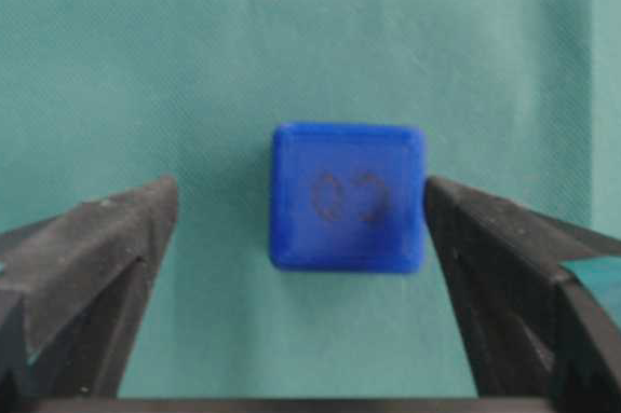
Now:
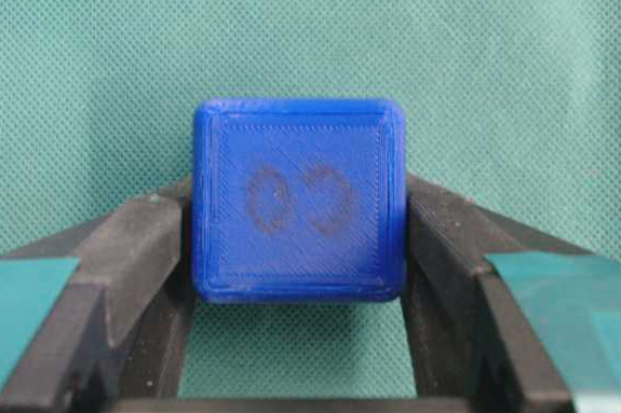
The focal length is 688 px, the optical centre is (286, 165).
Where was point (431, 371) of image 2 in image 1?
on the gripper
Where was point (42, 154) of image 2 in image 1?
[113, 162]
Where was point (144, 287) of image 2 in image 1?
on the gripper
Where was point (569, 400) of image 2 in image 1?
on the gripper
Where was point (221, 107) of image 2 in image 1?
moved
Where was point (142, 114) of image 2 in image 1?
[190, 132]
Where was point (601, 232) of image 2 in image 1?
hidden
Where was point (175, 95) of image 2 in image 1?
[216, 118]
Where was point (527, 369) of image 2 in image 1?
on the gripper
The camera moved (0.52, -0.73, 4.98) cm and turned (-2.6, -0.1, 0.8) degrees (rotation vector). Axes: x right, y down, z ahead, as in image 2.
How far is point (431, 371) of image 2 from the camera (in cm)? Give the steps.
Same point in image 1: it moves with the camera, so can't triangulate
Estimated depth ≈ 13.1 cm
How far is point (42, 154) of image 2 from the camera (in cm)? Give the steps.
Same point in image 1: (113, 162)
Lens distortion: small
Without the rotation = (113, 162) rotated by (2.6, 0.1, -0.8) degrees = (114, 133)
Parallax in x = 114 − 42 = 72 px
Pixels from centre = 114 − 286 = -172 px
Depth = (focal length × move right − pixels from centre × move ahead) / parallax = (688 × 0.52 − (-172) × 4.98) / 72 = (357.76 − (-856.56)) / 72 = 1214.32 / 72 = 16.9 cm
